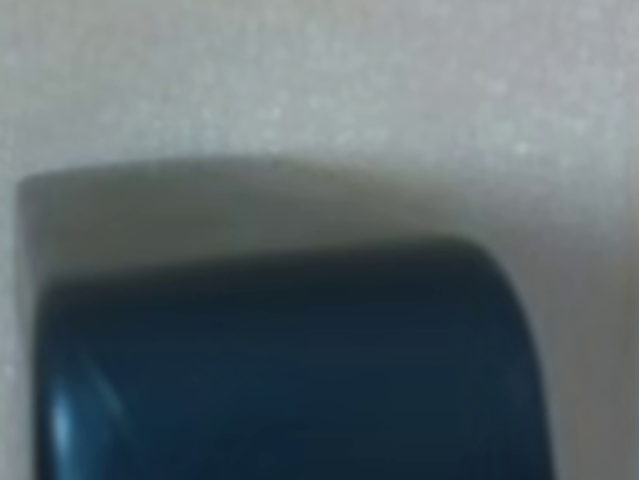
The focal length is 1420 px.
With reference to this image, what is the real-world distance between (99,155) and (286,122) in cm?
2.6

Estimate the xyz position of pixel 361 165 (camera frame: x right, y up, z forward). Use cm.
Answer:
(0.6, 1.0, 20.0)

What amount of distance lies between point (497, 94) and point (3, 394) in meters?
0.080

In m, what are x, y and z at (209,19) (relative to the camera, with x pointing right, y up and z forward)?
(-0.015, 0.030, 0.192)

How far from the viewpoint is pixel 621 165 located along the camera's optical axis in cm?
20.9

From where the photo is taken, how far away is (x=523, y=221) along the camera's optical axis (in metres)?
0.207

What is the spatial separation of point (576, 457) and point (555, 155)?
0.145 feet

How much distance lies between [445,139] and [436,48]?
0.50 inches

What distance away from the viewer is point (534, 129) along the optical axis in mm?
206

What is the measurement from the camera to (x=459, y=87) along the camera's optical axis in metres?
0.202

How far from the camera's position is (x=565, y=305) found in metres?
0.210

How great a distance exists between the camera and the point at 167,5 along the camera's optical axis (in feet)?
0.625

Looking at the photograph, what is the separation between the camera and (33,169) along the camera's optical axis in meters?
0.189

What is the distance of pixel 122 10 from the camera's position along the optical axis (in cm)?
18.9

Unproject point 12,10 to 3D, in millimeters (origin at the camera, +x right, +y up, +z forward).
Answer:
(-40, 30, 186)

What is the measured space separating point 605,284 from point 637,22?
3.7 cm

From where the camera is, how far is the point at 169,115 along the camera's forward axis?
0.193 metres

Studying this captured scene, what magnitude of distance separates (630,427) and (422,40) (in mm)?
64
